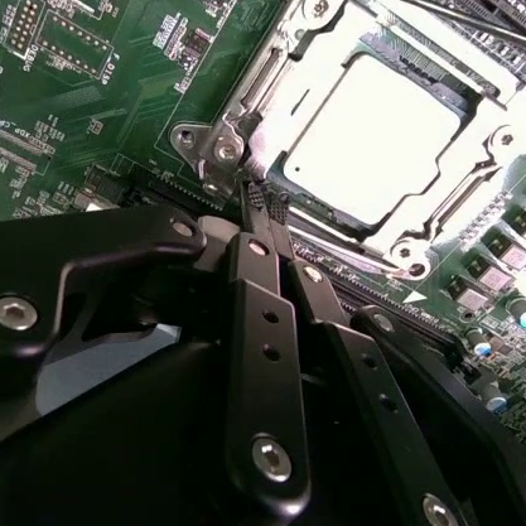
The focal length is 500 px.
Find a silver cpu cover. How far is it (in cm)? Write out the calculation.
Position in the image: (374, 146)
Endpoints: (314, 224), (431, 15)
Size in pixels = sqrt((431 - 314)^2 + (224 - 15)^2) = 240 px
Actual size ≈ 6.9 cm
Distance = focal length * actual size / size in pixels = 500 * 6.9 / 240 = 14.4 cm
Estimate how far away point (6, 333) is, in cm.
6.9
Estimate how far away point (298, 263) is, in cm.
13.0
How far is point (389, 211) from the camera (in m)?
0.159
